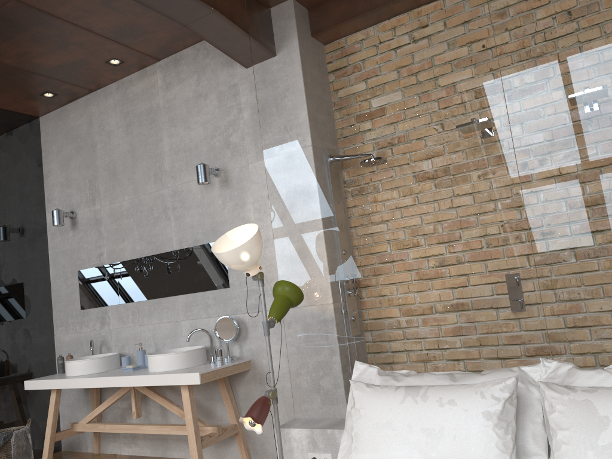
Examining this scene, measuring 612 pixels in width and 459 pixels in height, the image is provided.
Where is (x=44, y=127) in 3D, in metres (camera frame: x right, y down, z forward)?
(-2.71, -1.06, 5.48)

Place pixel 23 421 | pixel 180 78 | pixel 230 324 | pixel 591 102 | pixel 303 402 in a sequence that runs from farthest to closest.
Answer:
pixel 23 421 > pixel 180 78 > pixel 230 324 > pixel 303 402 > pixel 591 102

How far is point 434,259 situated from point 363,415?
867mm

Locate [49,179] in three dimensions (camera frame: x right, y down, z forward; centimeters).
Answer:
(-261, -51, 540)

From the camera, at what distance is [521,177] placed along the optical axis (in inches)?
96.8

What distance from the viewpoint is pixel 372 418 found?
218cm

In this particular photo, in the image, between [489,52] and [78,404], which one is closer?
[489,52]

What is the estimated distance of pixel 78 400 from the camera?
5026mm

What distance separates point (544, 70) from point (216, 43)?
2.28 m

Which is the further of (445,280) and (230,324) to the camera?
(230,324)

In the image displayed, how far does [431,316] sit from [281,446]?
3.27 feet

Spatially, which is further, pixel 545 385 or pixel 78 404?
pixel 78 404

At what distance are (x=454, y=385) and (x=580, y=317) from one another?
0.68 metres

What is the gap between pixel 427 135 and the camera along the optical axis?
270cm

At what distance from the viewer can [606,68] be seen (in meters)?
2.29

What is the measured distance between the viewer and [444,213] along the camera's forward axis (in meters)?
2.64

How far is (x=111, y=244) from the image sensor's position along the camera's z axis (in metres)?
4.87

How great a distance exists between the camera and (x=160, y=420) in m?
4.46

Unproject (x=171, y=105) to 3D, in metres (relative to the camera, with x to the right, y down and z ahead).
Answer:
(-1.16, -1.06, 4.55)

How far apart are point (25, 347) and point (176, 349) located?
5.83 ft

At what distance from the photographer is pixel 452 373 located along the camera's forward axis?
7.76 ft

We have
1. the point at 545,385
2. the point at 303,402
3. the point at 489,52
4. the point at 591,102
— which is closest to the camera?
the point at 545,385

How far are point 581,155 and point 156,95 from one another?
11.5 ft
